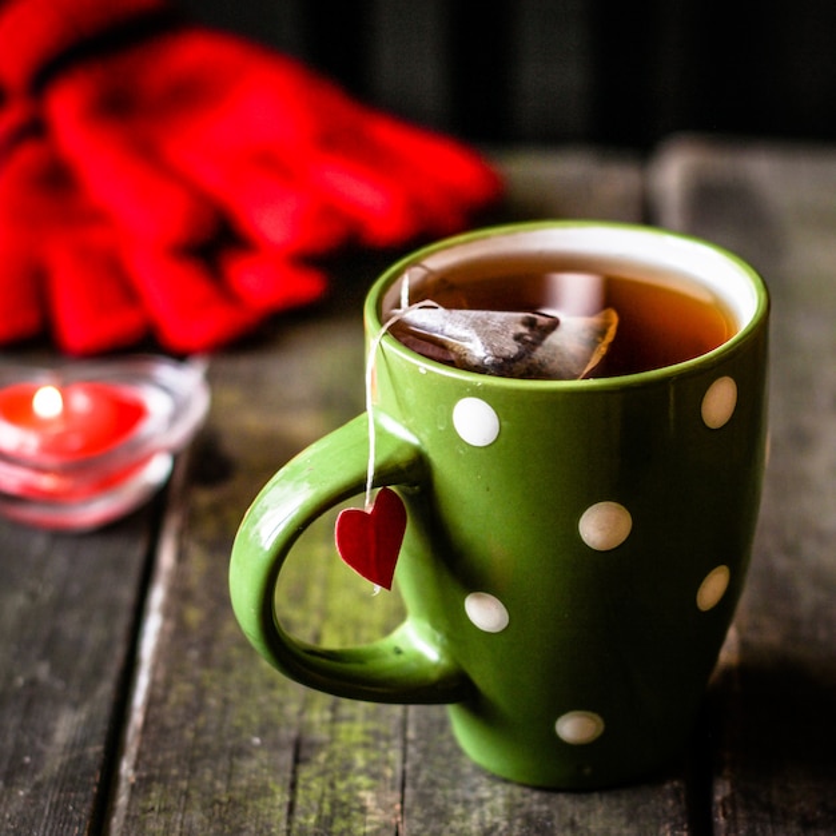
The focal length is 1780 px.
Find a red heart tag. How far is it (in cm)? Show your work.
Pixel: (373, 537)
Edges: (366, 578), (382, 488)
Size in pixels = sqrt((382 - 366)^2 + (578 - 488)^2) = 91 px
Real size ≈ 1.9 cm
Distance from the camera = focal length * real size / size in pixels = 1780 * 1.9 / 91 = 37.2 cm
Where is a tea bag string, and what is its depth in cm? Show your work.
Pixel: (370, 379)
Edges: (365, 505), (405, 281)
Size in pixels = sqrt((405 - 365)^2 + (505 - 281)^2) = 228 px
Real size ≈ 4.8 cm
Distance from the camera = focal length * real size / size in pixels = 1780 * 4.8 / 228 = 37.5 cm
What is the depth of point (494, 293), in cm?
41.0
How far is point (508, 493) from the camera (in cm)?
36.2
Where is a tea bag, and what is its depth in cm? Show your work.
Pixel: (510, 339)
Edges: (393, 331), (609, 345)
Size in pixels = sqrt((609 - 393)^2 + (345 - 331)^2) = 216 px
Real size ≈ 4.6 cm
Distance from the camera = focal length * real size / size in pixels = 1780 * 4.6 / 216 = 37.9 cm
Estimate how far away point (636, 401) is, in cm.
35.1
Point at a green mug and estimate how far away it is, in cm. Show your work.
Pixel: (542, 522)
Edges: (450, 719), (691, 238)
Size in pixels = sqrt((691 - 450)^2 + (719 - 238)^2) = 538 px
Real size ≈ 11.3 cm
Distance from the camera = focal length * real size / size in pixels = 1780 * 11.3 / 538 = 37.4 cm
